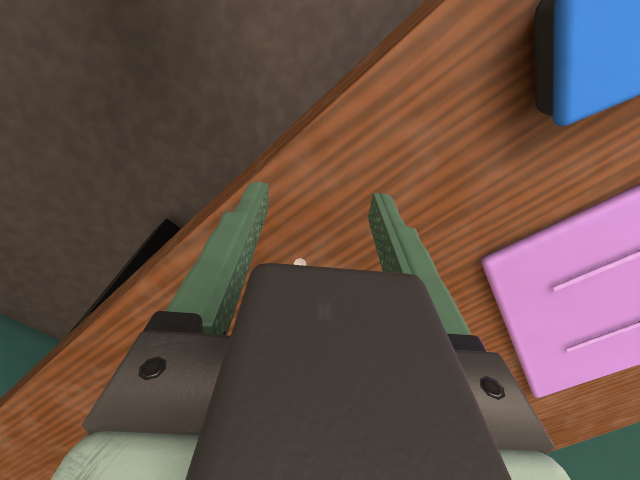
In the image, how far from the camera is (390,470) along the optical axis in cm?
2.7

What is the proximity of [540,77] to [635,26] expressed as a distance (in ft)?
0.141

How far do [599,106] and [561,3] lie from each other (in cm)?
6.7

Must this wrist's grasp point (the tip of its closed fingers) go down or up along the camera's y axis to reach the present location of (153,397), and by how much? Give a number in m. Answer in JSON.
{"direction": "down", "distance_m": 0.050}

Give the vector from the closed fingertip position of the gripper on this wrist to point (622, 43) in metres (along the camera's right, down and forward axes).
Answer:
(0.168, -0.087, -0.007)

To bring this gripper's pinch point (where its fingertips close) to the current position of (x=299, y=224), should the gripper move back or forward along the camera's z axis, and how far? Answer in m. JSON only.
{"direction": "forward", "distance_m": 0.082}

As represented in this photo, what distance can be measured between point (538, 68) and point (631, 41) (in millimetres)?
41

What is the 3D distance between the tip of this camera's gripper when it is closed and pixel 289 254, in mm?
108

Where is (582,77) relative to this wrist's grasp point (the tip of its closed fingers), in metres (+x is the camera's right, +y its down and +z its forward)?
(0.153, -0.072, 0.001)

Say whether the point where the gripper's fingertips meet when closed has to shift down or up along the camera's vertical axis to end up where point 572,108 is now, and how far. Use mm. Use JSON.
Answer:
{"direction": "up", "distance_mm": 58}

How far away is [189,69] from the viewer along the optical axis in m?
0.806

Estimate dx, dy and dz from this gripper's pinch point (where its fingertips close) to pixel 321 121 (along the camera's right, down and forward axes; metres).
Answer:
(0.001, -0.062, 0.037)

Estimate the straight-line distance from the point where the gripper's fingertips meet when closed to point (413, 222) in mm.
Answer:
121

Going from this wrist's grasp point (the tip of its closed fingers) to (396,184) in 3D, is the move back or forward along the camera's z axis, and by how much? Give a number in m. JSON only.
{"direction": "forward", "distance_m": 0.067}

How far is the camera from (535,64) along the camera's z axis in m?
0.188

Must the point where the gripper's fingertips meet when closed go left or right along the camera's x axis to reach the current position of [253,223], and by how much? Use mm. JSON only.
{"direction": "left", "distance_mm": 29}

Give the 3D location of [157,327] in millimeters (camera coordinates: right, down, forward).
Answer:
(-40, 22, 71)

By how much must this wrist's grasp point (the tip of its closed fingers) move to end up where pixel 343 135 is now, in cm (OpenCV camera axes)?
(1.7, -5.4, 4.4)

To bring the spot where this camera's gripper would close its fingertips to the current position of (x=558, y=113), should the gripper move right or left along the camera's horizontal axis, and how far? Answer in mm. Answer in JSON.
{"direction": "right", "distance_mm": 151}

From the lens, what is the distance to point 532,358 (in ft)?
1.177
